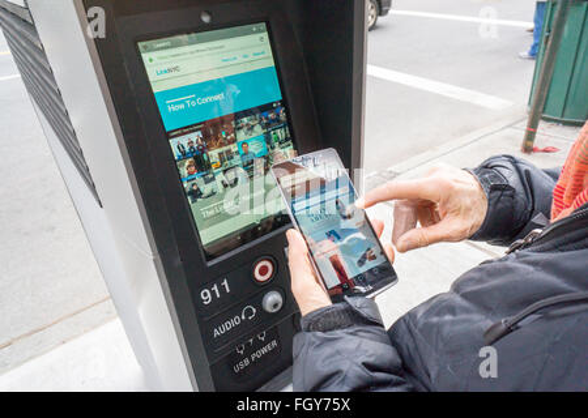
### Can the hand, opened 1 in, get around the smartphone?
no

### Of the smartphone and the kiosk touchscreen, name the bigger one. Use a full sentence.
Comparing the smartphone and the kiosk touchscreen, the one that measures more along its longest axis is the kiosk touchscreen.

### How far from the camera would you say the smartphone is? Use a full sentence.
From the viewpoint of this photo, the smartphone is 23.1 in away.

